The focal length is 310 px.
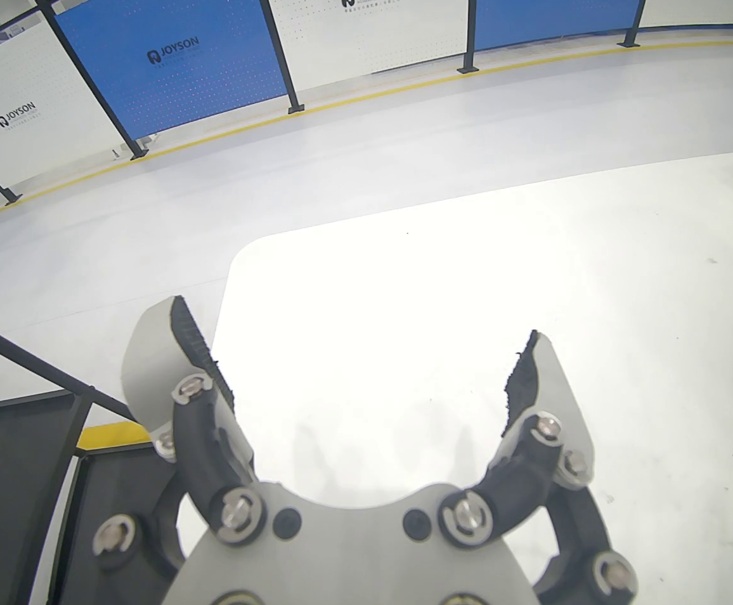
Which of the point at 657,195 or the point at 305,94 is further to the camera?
the point at 305,94

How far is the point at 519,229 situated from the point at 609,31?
11.666 ft

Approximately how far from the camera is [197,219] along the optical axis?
1752mm

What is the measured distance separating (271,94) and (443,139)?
1.512 metres

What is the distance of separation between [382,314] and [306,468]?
0.504 feet

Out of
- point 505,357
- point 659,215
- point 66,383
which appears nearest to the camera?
point 505,357

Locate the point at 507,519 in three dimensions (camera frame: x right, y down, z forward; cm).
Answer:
(2.9, 4.4, 5.9)

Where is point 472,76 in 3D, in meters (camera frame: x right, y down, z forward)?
(0.839, -1.782, 2.383)

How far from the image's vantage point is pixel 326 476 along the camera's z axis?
215 millimetres

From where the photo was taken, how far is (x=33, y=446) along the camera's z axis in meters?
0.467

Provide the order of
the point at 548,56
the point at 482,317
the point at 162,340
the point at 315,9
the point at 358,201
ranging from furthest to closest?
the point at 548,56, the point at 315,9, the point at 358,201, the point at 482,317, the point at 162,340

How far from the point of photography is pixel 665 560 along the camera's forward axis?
0.158 metres

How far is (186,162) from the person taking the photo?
89.97 inches

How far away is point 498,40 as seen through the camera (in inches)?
91.63

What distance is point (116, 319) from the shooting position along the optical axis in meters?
1.309

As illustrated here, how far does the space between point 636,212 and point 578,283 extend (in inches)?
5.91

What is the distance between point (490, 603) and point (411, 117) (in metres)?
2.430

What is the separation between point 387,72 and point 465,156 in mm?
1325

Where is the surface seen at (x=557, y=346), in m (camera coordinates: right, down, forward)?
(0.164, 0.038, 0.259)

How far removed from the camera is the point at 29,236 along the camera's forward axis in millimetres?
2055

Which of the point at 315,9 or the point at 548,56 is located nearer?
the point at 315,9

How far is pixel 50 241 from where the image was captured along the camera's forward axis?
75.91 inches

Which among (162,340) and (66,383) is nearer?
(162,340)
